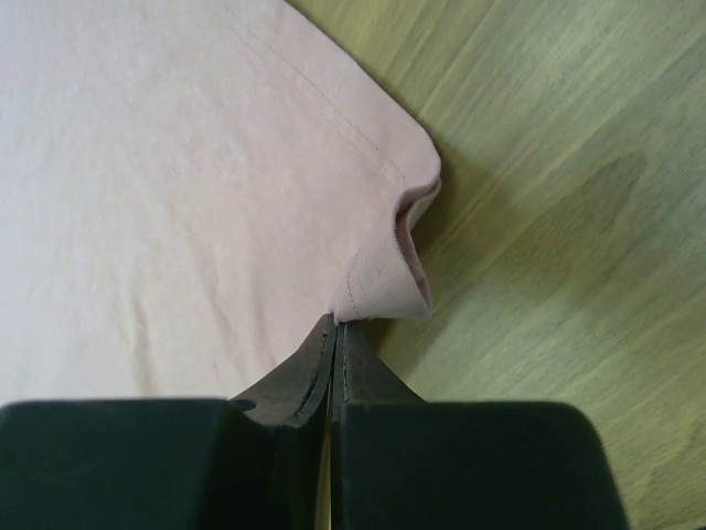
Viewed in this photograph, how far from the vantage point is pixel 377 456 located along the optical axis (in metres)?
0.03

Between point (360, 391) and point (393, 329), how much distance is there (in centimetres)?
12.2

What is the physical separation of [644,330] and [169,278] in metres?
0.25

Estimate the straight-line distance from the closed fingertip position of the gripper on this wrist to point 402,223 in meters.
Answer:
0.04

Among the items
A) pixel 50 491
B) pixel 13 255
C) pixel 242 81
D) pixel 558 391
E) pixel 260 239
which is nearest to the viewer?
pixel 50 491

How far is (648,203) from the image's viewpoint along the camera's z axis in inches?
5.58

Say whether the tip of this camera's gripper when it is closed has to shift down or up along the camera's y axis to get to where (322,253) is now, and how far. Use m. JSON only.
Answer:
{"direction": "up", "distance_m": 0.026}

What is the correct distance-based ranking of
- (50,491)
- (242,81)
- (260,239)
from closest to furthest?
(50,491) < (242,81) < (260,239)

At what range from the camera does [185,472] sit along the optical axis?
31 millimetres

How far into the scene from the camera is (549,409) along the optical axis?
0.111 feet

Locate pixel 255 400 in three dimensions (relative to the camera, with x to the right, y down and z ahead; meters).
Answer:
(-0.018, 0.023, 0.076)

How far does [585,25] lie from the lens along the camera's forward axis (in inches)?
5.35

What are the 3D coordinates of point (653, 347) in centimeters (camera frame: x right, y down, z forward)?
(10.6, 2.8, 15.3)

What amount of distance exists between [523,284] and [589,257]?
0.03 m

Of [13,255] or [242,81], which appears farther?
[13,255]

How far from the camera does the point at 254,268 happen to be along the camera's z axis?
23.3 centimetres

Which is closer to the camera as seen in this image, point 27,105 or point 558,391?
point 558,391

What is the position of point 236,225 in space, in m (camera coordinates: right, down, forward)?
(-0.063, -0.022, 0.230)

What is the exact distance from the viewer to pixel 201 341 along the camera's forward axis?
0.892 feet

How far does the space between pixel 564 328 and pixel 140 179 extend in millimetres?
238

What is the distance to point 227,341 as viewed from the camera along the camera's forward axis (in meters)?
0.26

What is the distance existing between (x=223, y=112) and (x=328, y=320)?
0.439 ft

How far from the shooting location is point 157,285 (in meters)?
0.28

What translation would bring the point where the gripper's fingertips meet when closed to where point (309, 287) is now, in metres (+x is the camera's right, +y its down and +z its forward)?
(-0.018, -0.009, 0.069)

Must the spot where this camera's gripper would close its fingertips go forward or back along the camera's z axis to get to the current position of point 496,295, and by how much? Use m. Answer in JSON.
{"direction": "forward", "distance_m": 0.025}

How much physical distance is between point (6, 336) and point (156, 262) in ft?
0.84

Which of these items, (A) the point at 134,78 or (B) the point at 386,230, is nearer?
(B) the point at 386,230
